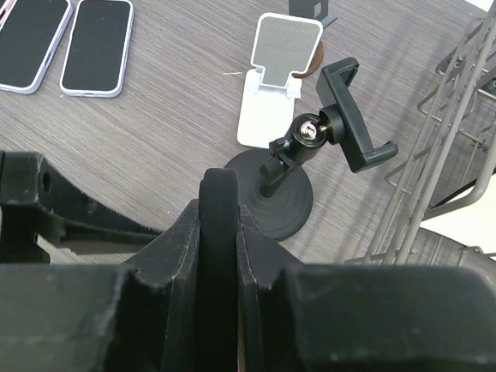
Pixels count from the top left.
Measured from the camera, the black clamp stand at x=271, y=174 is 24.8 cm away.
From the image, the width of the white phone stand at x=287, y=39 is estimated at 6.7 cm.
The range from the camera to the white phone stand at x=287, y=39 is 34.2 cm.
At its longest, the white phone stand at x=287, y=39 measures roughly 14.8 cm.
